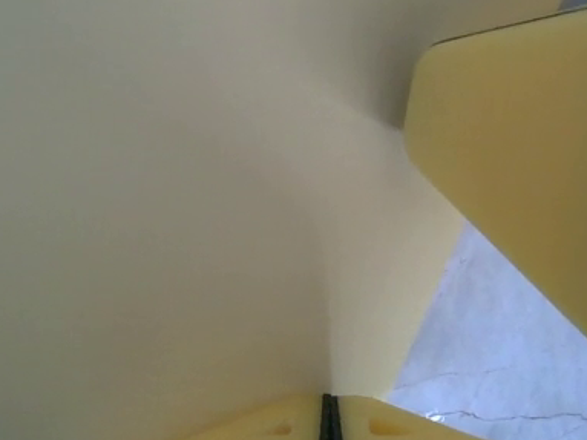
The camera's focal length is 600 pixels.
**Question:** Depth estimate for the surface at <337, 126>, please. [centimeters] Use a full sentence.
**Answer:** The distance from the camera to the surface at <337, 126> is 8.2 centimetres.

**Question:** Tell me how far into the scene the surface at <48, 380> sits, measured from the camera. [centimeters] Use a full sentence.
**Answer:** The distance from the camera to the surface at <48, 380> is 7.5 centimetres.

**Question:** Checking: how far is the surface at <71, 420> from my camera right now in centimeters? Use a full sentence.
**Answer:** The estimated depth of the surface at <71, 420> from the camera is 7.9 centimetres.

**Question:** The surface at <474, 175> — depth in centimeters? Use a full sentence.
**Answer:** Relative to the camera, the surface at <474, 175> sits at a depth of 6.7 centimetres.

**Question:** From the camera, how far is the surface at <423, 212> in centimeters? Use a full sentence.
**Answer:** Looking through the camera, the surface at <423, 212> is about 9.5 centimetres away.

